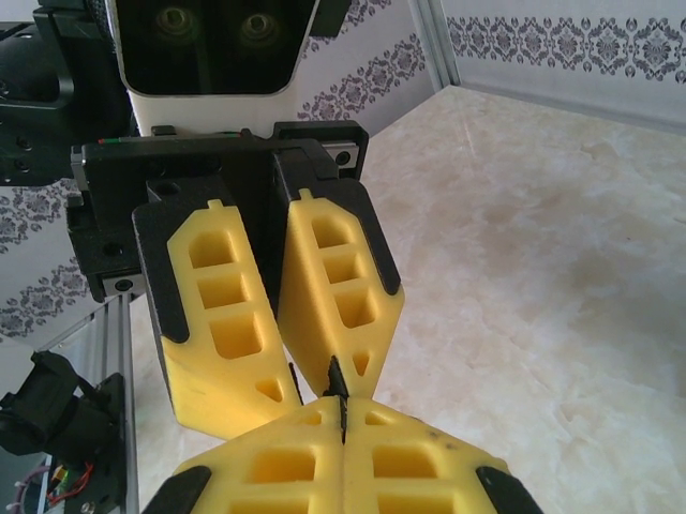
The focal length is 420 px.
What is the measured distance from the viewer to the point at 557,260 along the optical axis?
418 mm

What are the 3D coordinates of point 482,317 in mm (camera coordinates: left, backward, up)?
(-136, -410, -55)

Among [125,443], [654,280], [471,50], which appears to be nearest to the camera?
[654,280]

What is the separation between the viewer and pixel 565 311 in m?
0.38

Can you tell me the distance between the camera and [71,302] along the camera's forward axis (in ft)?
2.38

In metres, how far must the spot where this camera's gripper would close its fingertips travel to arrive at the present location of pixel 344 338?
0.02

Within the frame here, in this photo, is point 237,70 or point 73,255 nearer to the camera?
point 237,70

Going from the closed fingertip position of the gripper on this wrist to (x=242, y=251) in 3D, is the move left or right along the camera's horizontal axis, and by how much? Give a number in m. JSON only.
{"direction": "left", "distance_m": 0.027}

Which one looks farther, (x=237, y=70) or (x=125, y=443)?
(x=125, y=443)

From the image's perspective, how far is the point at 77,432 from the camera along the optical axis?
0.46 metres

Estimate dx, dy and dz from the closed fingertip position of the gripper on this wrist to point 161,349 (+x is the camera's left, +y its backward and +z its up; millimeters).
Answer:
(42, -2, 15)

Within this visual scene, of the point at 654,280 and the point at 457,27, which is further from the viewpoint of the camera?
the point at 457,27

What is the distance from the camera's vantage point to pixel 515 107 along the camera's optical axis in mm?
644

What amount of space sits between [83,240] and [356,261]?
8.3cm

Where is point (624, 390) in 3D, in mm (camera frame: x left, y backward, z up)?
(-211, -314, -97)

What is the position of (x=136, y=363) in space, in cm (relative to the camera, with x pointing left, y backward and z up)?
(29.2, -59.3, -14.5)

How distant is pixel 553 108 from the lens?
1.964 ft

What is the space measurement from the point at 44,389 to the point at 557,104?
0.76m

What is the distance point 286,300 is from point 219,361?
46 millimetres

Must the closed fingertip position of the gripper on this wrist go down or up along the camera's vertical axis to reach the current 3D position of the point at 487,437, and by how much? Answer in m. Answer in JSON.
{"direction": "down", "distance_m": 0.104}

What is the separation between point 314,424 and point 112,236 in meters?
0.09

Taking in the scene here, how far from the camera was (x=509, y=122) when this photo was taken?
2.034ft

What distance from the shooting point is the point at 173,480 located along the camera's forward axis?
61 millimetres

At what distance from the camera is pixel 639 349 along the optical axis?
1.079ft

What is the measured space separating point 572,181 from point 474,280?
0.17 meters

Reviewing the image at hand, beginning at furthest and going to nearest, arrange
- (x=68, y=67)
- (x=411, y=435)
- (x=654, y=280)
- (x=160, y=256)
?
(x=654, y=280)
(x=68, y=67)
(x=160, y=256)
(x=411, y=435)
